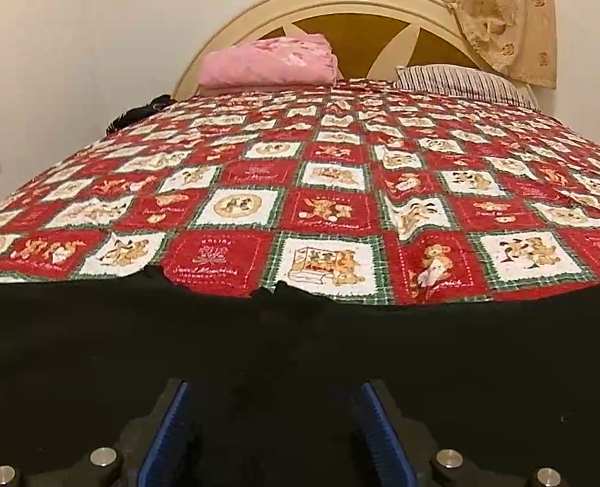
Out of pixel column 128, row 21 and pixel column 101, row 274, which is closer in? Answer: Pixel column 101, row 274.
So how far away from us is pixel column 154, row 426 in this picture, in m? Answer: Approximately 0.08 m.
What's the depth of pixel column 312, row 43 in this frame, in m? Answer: Approximately 1.44 m.
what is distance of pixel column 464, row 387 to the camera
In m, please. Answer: Approximately 0.15 m.
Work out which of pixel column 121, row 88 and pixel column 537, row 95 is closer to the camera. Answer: Pixel column 537, row 95.
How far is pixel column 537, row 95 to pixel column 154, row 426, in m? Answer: Approximately 2.13 m.
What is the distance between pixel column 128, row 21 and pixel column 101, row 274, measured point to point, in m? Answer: Approximately 2.08 m.
